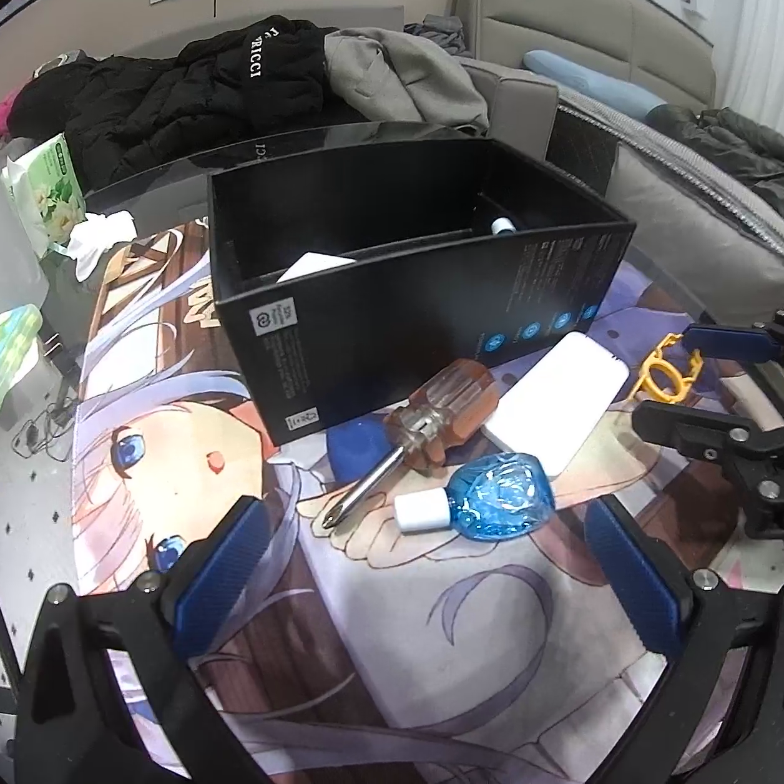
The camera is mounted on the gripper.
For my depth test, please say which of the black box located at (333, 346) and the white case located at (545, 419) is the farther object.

white case

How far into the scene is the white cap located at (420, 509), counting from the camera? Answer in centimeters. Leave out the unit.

12.2

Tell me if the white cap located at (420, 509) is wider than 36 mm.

No

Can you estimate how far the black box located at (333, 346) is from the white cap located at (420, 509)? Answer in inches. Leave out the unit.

2.4

